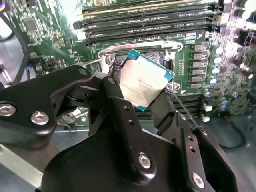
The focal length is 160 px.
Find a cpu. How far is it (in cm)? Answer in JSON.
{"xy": [145, 80], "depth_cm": 14.3}
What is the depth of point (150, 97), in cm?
15.5
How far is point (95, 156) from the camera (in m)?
0.061
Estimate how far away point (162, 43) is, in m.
0.185
